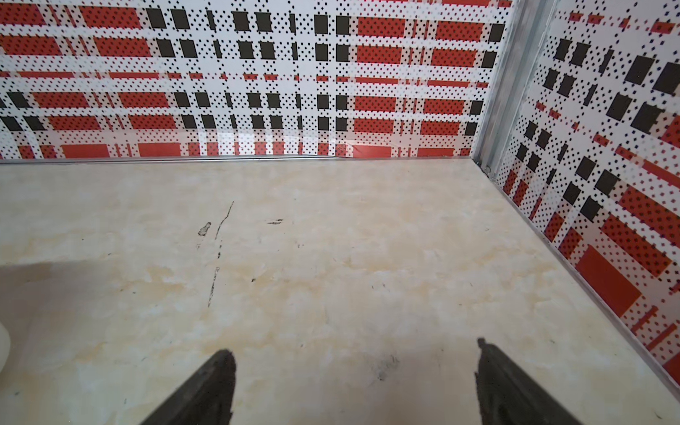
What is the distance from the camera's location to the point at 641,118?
262 millimetres

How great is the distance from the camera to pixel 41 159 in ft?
1.565

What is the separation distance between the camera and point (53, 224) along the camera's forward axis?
357 mm

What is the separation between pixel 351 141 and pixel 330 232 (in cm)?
20.4

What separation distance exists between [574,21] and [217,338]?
49.9 centimetres

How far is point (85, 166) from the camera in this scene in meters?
0.473

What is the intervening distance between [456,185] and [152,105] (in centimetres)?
47.7

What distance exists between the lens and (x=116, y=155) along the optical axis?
0.482 metres

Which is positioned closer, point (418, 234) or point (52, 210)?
point (418, 234)

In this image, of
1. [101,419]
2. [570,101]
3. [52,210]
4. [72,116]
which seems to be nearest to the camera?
[101,419]

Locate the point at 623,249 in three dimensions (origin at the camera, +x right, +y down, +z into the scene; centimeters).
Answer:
(29.3, 3.6, 28.0)

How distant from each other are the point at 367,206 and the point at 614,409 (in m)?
0.274

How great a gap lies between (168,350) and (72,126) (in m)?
0.431

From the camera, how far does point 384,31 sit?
39.9cm

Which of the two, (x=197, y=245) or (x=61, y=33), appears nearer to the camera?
(x=197, y=245)

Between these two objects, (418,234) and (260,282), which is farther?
(418,234)

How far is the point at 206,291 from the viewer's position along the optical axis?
0.876ft

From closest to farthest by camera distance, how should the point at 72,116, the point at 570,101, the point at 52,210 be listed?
the point at 570,101
the point at 52,210
the point at 72,116

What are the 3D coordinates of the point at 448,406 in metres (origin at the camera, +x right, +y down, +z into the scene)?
(0.074, 0.123, 0.189)

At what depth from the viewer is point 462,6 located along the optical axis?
15.17 inches

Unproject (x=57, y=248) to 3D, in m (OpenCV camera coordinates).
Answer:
(-0.314, 0.037, 0.324)

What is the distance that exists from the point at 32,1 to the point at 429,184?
56.2cm

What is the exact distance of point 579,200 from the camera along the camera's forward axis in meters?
0.329
